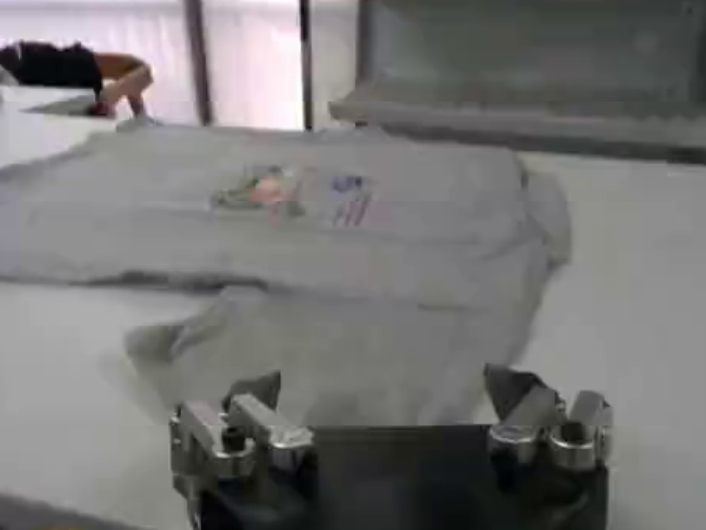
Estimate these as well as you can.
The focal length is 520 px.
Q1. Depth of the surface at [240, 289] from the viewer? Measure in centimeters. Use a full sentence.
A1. From the viewpoint of this photo, the surface at [240, 289] is 34.0 cm away.

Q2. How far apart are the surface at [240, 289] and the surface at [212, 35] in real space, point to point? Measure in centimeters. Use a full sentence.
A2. The distance separating the surface at [240, 289] and the surface at [212, 35] is roughly 181.8 cm.

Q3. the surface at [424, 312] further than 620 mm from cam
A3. No

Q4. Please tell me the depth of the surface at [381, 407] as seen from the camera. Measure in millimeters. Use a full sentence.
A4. The estimated depth of the surface at [381, 407] from the camera is 247 mm.

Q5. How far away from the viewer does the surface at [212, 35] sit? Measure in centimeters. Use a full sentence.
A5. The distance from the camera to the surface at [212, 35] is 189.1 cm.

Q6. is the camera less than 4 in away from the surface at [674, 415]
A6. No

